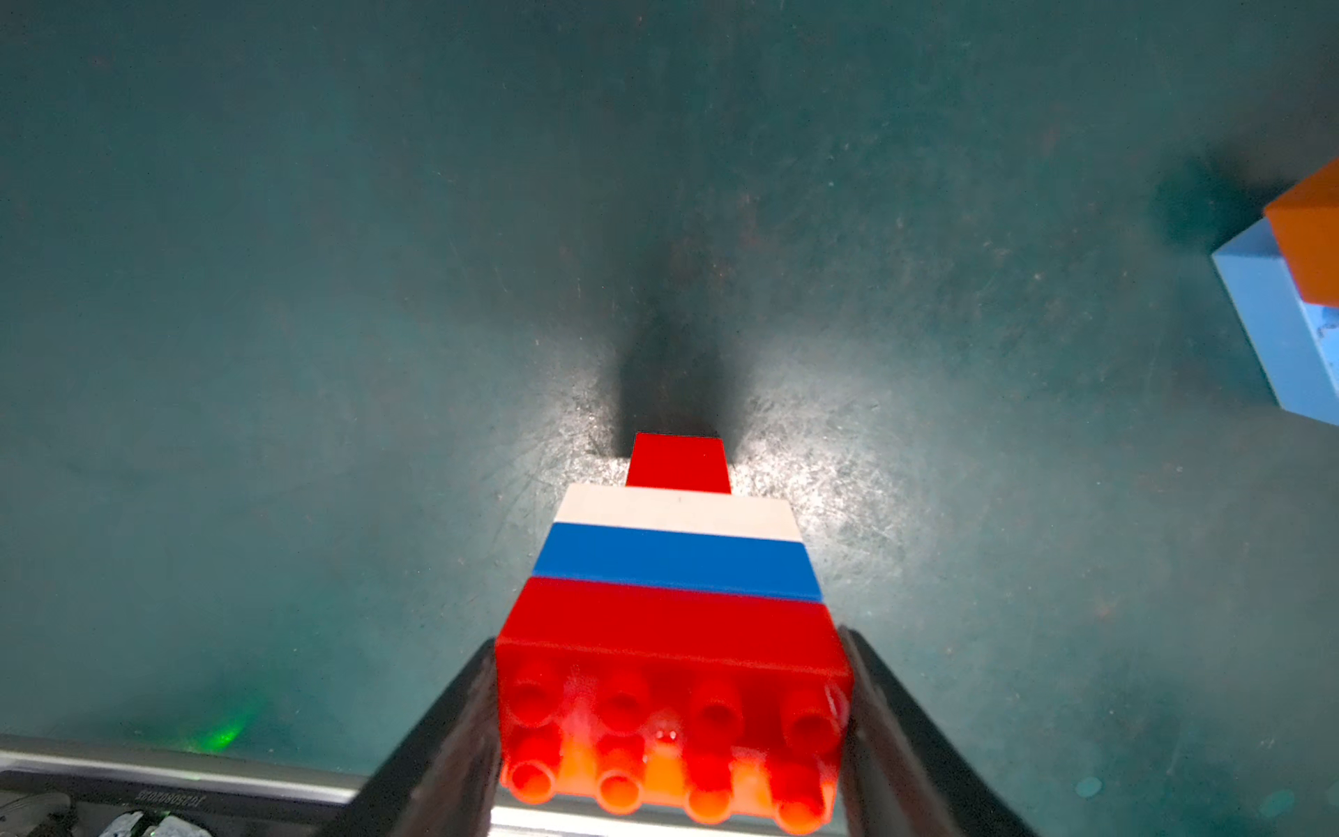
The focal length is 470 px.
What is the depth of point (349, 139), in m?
0.146
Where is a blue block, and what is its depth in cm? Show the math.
Pixel: (764, 568)
Edge pixels: (542, 549), (813, 572)
Apparent size = √((813 - 542)² + (572 - 549)²) = 272 px
Physical size ≈ 5.6 cm
Distance from the camera = focal length · physical size / apparent size = 470 · 5.6 / 272 = 9.7 cm
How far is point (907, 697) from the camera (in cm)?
7.6
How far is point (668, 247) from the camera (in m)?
0.151
